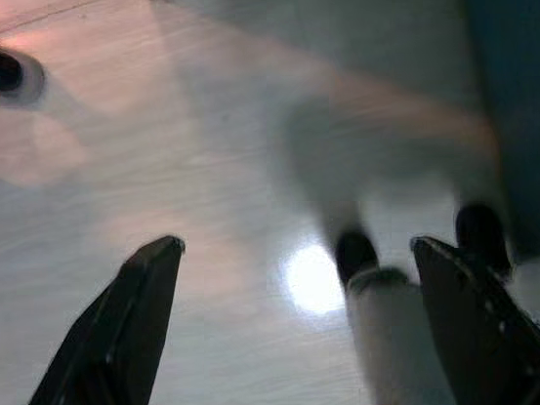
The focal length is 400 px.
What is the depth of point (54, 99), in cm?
69.4
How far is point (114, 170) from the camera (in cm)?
69.0
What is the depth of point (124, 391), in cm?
6.9
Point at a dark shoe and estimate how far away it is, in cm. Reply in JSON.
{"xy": [356, 254], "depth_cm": 63.6}
